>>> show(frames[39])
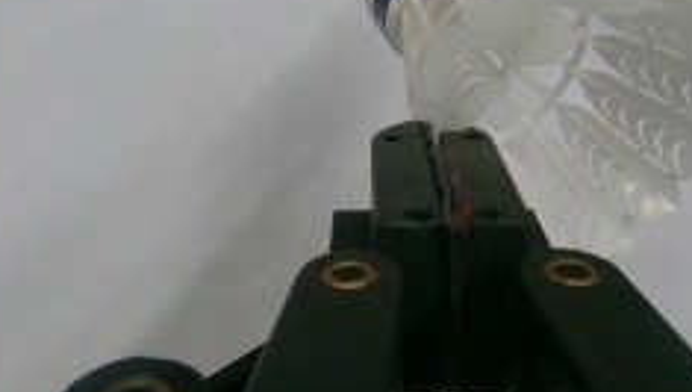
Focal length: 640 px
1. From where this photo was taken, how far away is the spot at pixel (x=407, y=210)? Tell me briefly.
Somewhere near 0.089 meters.
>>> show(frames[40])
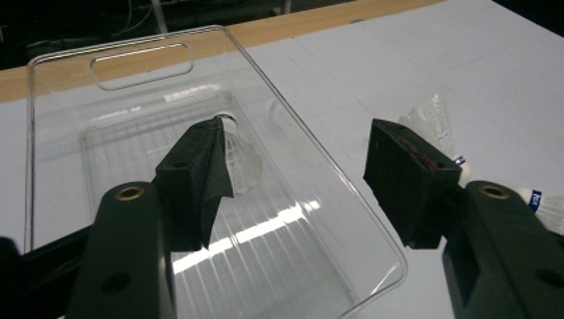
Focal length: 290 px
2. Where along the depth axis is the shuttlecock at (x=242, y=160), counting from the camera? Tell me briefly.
Depth: 0.256 meters.
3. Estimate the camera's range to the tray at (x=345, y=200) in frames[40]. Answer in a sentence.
Its depth is about 0.172 meters.
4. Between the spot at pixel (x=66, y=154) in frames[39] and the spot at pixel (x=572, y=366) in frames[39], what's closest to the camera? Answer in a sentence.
The spot at pixel (x=572, y=366) in frames[39] is closer to the camera.
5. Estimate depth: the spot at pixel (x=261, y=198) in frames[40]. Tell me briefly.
Roughly 0.241 meters from the viewpoint.
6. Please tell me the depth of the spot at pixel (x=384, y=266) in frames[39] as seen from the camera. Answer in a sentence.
I'd estimate 0.080 meters.
